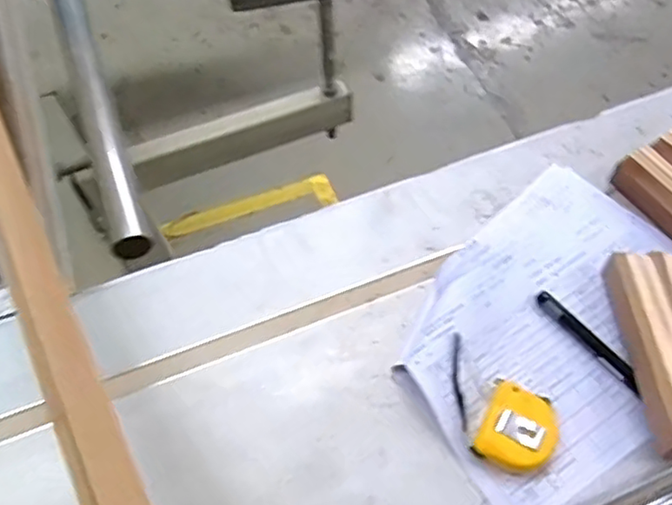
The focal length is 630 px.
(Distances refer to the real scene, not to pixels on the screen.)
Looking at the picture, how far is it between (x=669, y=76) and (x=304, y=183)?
1.191 m

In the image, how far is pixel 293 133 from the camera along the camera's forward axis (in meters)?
1.158

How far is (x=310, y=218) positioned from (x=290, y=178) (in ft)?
3.967

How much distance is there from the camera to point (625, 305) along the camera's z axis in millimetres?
572

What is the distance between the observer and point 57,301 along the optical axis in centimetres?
50.0

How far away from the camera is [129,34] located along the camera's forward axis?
6.792 ft

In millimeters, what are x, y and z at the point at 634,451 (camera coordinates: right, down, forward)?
(258, 172, 537)

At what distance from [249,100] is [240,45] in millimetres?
351

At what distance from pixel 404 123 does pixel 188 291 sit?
4.499 feet

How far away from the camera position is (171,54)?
2080mm

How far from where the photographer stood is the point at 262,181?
1.853 m

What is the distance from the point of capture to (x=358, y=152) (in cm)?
185.7

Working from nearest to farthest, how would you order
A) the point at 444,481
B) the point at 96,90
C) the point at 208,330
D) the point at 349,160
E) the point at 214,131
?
the point at 444,481
the point at 208,330
the point at 96,90
the point at 214,131
the point at 349,160

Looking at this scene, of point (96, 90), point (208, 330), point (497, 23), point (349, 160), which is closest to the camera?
point (208, 330)

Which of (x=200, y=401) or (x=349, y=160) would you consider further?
(x=349, y=160)

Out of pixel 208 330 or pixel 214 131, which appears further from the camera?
pixel 214 131

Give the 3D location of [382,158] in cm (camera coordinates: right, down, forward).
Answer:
(13.9, -27.7, 187.2)

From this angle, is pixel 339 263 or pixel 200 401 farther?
pixel 339 263

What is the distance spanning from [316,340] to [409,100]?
1453 millimetres

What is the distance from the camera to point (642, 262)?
591mm

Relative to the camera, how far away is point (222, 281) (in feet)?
2.083

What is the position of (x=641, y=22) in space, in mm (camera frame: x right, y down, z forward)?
(972, -733, 1978)

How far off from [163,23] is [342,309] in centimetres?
175.7
